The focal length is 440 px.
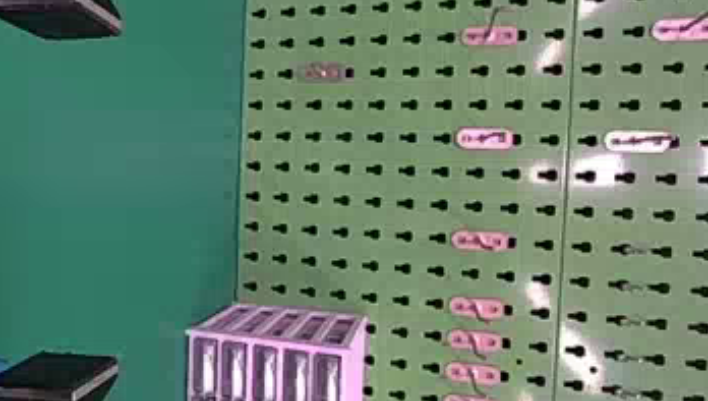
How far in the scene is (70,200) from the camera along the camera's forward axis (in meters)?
0.385

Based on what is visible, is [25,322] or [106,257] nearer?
[25,322]

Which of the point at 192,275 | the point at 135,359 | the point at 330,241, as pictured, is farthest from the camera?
the point at 330,241

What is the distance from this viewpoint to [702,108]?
1.982ft

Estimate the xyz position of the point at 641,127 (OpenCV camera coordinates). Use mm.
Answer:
(393, -101, 619)

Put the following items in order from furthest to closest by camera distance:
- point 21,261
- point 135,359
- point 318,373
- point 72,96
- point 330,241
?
point 330,241
point 318,373
point 135,359
point 72,96
point 21,261

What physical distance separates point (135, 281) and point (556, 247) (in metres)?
0.559

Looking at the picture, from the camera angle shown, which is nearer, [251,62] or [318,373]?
[318,373]

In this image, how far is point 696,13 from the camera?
0.603 m

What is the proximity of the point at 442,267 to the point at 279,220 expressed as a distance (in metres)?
0.268

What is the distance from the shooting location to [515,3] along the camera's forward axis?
661 millimetres

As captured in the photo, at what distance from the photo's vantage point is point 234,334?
0.576 m

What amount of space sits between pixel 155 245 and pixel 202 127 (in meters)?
0.181

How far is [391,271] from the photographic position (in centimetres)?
68.6

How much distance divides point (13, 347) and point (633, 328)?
726 millimetres

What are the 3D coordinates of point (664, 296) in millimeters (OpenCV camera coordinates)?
(422, 130, 622)

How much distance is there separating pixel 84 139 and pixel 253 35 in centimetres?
39.0

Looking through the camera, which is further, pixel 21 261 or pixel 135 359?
pixel 135 359

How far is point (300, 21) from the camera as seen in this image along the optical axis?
696mm

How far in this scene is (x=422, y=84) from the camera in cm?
66.8

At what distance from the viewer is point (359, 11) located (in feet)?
2.225

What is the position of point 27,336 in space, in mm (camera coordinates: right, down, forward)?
(-272, 114, 349)

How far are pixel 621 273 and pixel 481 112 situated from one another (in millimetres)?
297
